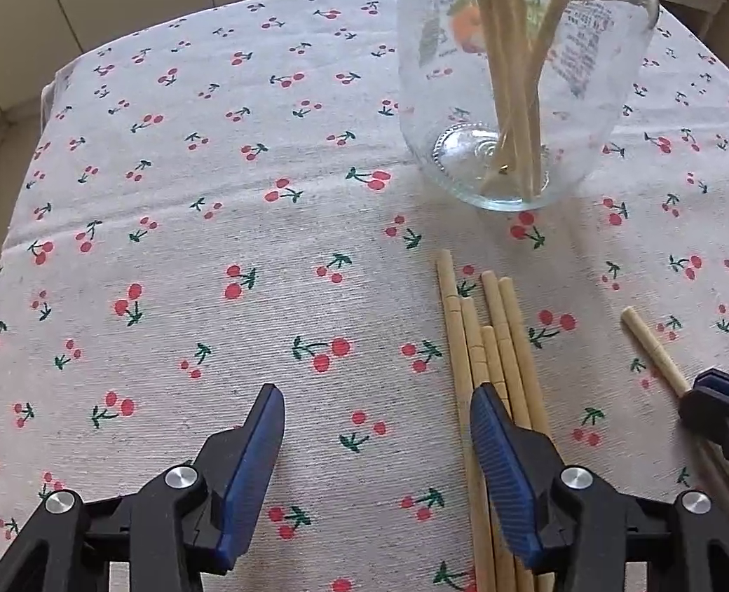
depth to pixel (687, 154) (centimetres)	18
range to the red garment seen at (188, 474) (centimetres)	Not found.
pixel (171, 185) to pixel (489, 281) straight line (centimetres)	14
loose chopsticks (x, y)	(490, 334)
